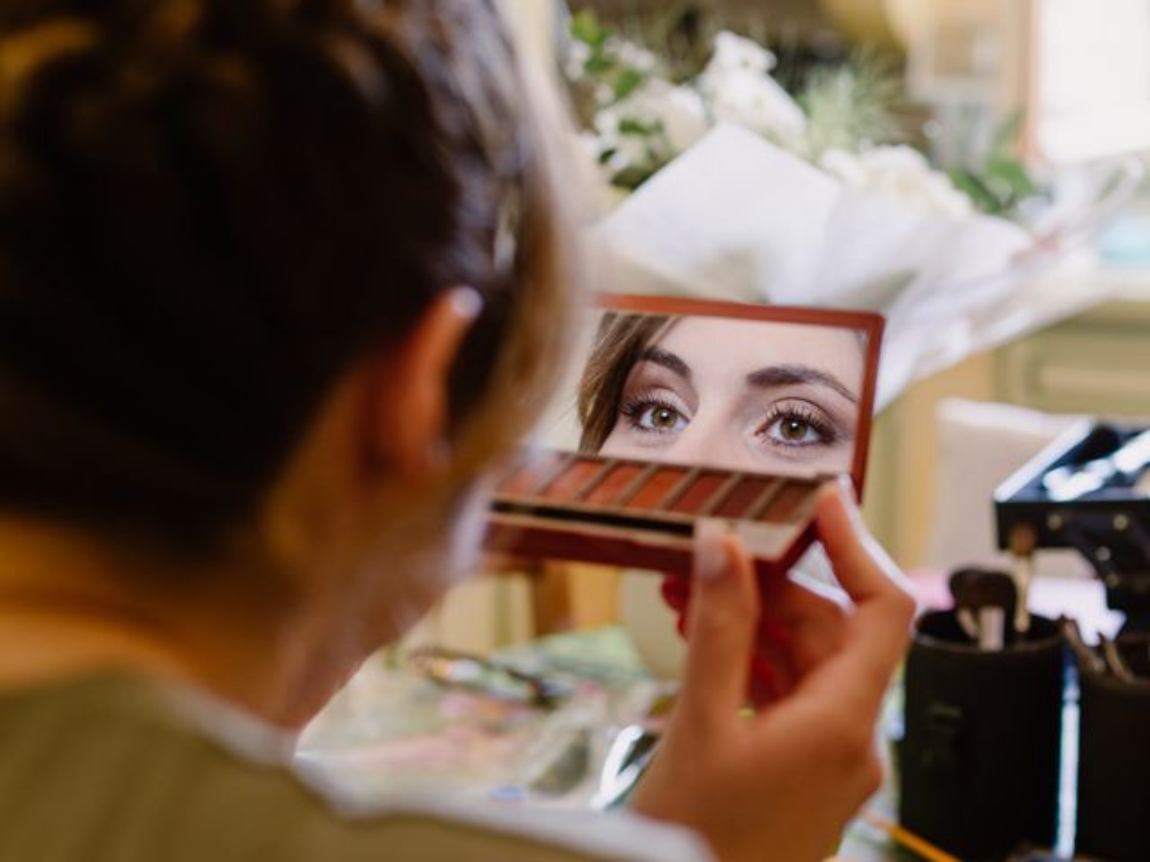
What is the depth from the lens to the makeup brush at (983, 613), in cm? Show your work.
Opposite edges: (982, 567), (982, 649)
Actual size parallel to the image plane ~ 5.8 cm
Size in pixels = 649 - 567 = 82 px
Focal length ~ 1560 px
Depth = focal length * actual size / size in pixels = 1560 * 5.8 / 82 = 110.3 cm
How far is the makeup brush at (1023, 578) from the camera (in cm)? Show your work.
Opposite edges: (1022, 522), (1022, 633)
Actual size parallel to the image plane ~ 7.5 cm
Size in pixels = 633 - 522 = 111 px
Depth = focal length * actual size / size in pixels = 1560 * 7.5 / 111 = 105.4 cm
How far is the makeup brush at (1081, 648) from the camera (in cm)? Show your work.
Opposite edges: (1062, 617), (1102, 673)
Actual size parallel to the image plane ~ 4.7 cm
Size in pixels = sqrt((1102 - 1062)**2 + (673 - 617)**2) = 69 px
Depth = focal length * actual size / size in pixels = 1560 * 4.7 / 69 = 106.3 cm
